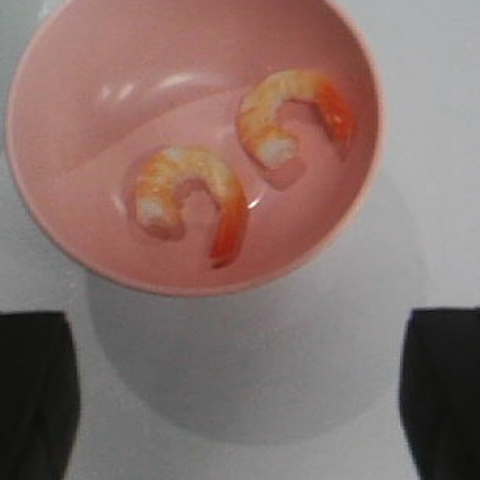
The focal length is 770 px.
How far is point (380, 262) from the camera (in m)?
0.310
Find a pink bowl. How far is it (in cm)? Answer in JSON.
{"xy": [143, 66], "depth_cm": 32.2}
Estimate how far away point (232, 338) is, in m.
0.303
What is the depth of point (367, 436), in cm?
28.6
